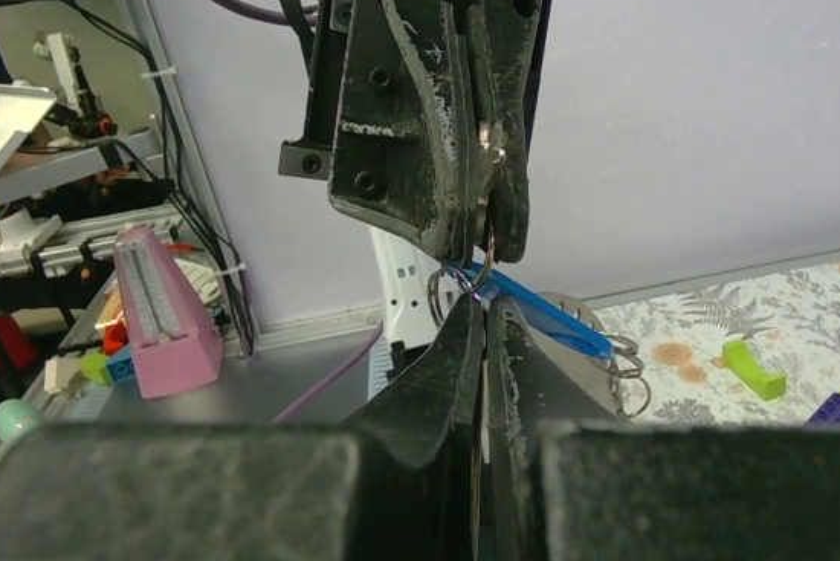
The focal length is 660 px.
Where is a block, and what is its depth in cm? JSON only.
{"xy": [765, 381], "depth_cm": 69.3}
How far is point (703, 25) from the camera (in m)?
0.84
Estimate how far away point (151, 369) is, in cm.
81.0
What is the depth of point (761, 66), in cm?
87.4
